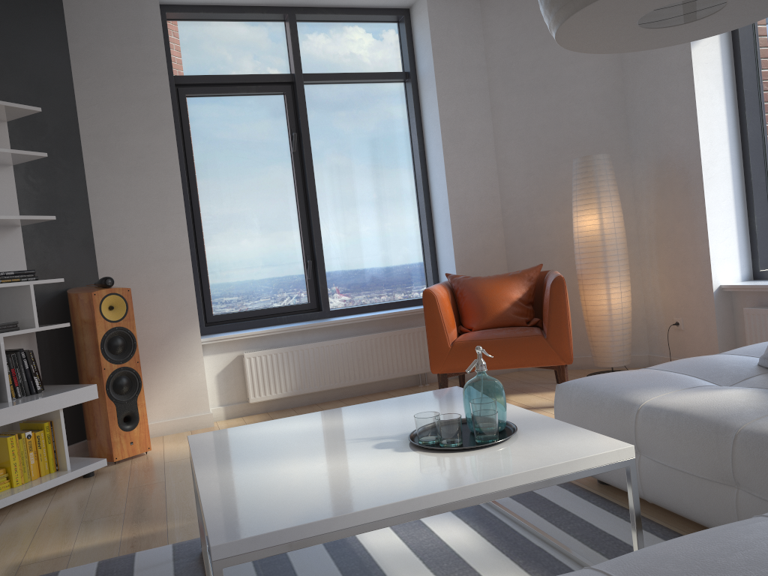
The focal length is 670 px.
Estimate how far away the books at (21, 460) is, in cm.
343.7
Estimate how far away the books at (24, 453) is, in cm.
346.1
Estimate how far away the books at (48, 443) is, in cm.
358.9
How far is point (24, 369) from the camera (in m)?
3.528
